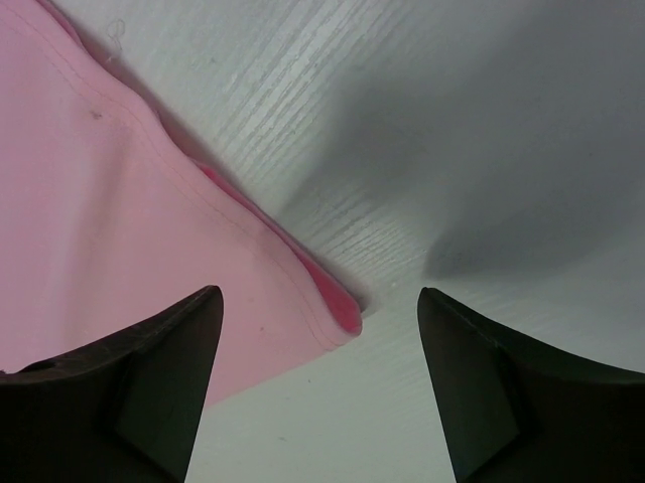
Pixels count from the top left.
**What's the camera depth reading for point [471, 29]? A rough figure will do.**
roughly 4 in

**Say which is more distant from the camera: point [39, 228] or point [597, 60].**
point [39, 228]

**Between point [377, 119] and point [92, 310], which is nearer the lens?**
point [377, 119]

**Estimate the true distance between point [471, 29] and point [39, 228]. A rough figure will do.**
roughly 8 in

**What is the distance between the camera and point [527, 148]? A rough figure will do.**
roughly 5 in

